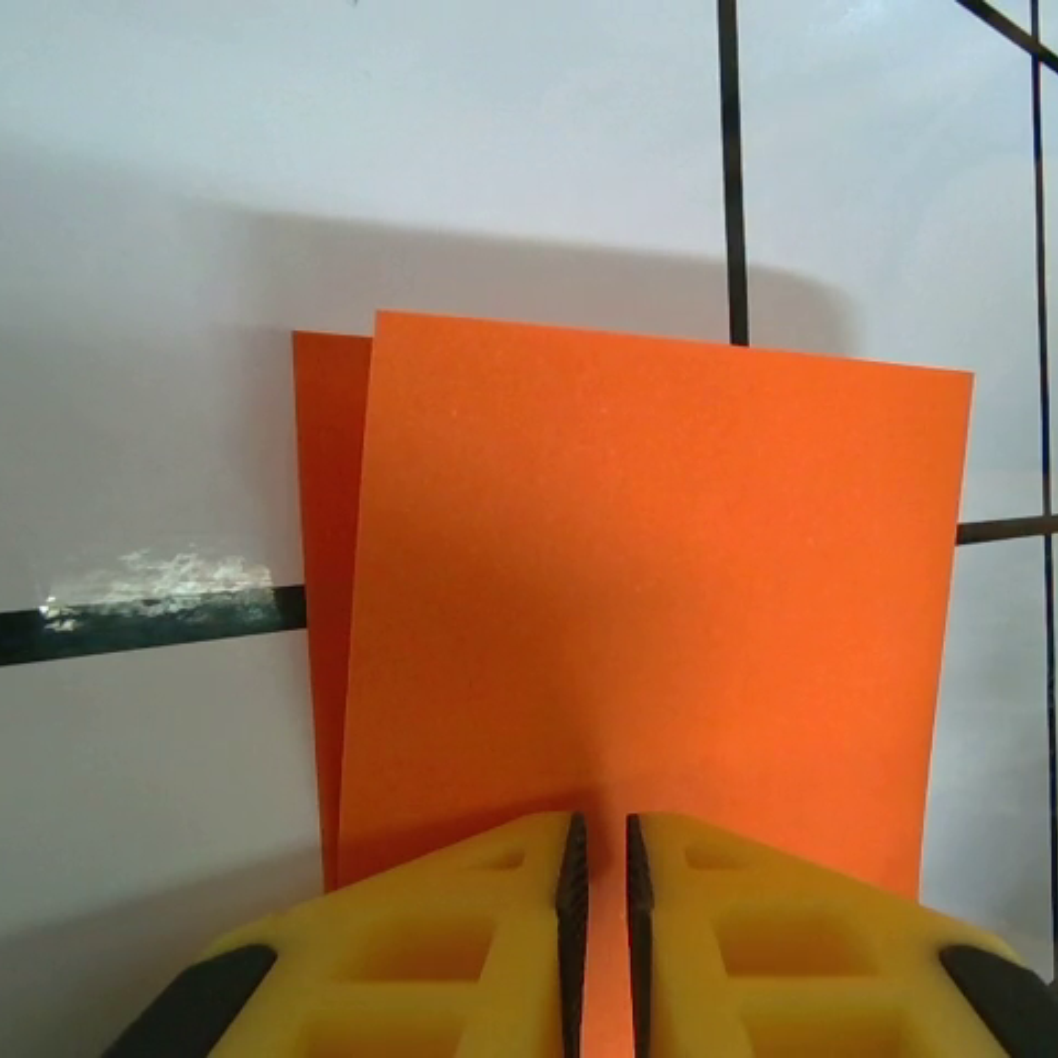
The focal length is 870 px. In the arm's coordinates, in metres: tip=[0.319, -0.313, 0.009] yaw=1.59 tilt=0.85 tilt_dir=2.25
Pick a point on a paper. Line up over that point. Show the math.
Paper: at (642, 598)
Going straight down, the gripper lands at: (599, 849)
Offset right in the picture ≈ 0.003 m
Offset up in the picture ≈ 0.027 m
Picture right, in the arm's axes = (cos(yaw), sin(yaw)) = (cos(1.59), sin(1.59)) = (-0.019, 1.000)
Picture up, in the arm's axes = (-sin(yaw), cos(yaw)) = (-1.000, -0.019)
Move = offset right × picture right + offset up × picture up = 0.003 × (-0.019, 1.000) + 0.027 × (-1.000, -0.019) = (-0.027, 0.002) m
New position = tip + move = (0.319, -0.313) + (-0.027, 0.002) = (0.292, -0.311) m
Distance to move = √((-0.027)² + 0.002²) = 0.027 m
Lined up before moving (within 0.02 m)? 0.027 ≥ 0.02, so no
